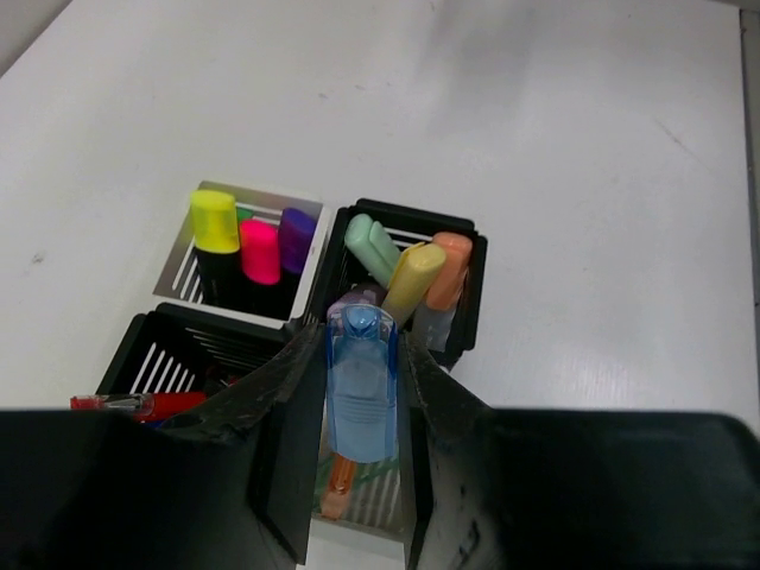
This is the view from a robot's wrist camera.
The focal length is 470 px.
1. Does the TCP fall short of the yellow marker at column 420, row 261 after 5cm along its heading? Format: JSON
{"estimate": true}
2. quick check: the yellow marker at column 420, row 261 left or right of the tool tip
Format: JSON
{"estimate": "right"}
